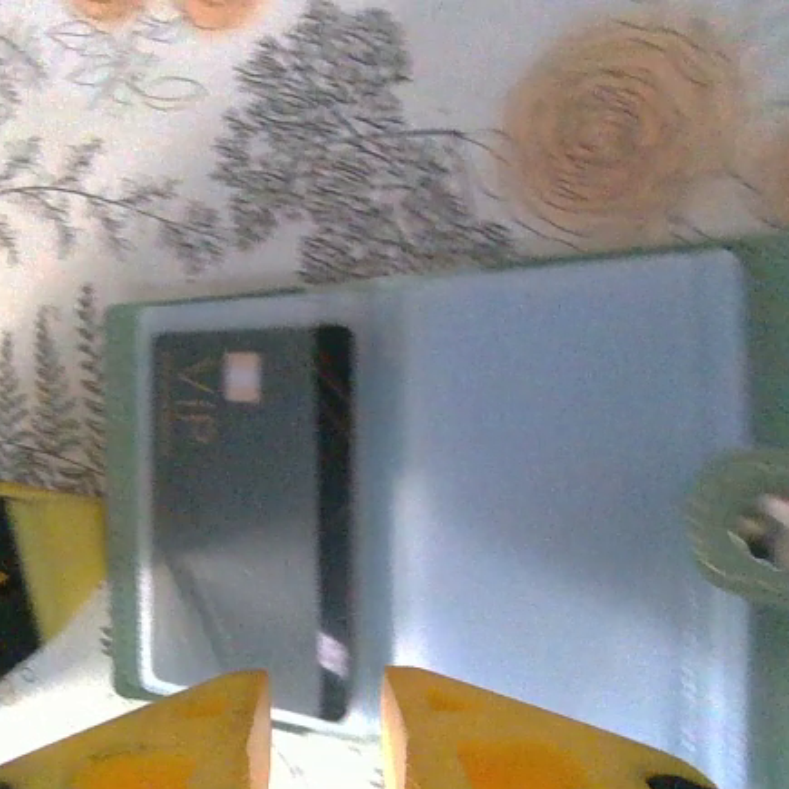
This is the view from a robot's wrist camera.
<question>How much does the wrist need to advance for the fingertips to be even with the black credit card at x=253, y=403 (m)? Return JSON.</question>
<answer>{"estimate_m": 0.079}</answer>
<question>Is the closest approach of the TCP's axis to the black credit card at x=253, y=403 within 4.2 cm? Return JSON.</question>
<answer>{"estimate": true}</answer>
